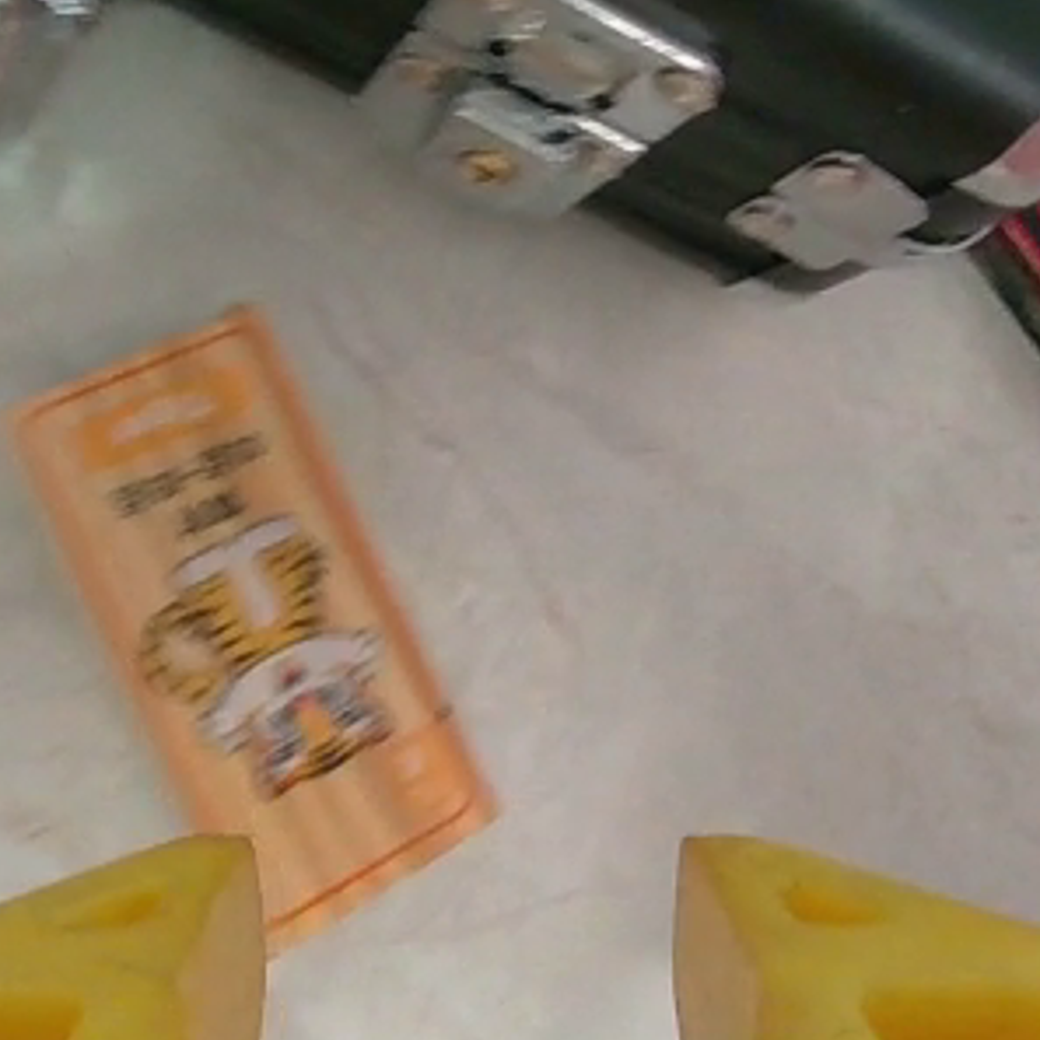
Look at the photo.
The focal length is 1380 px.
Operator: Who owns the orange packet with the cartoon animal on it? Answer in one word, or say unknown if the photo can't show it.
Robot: Unknown
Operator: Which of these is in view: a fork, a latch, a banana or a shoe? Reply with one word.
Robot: Latch
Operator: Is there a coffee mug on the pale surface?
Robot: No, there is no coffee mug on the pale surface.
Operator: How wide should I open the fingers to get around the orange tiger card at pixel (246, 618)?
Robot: about 1.1in
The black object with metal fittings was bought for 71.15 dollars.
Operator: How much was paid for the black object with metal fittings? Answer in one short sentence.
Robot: It was bought for 71.15 dollars.
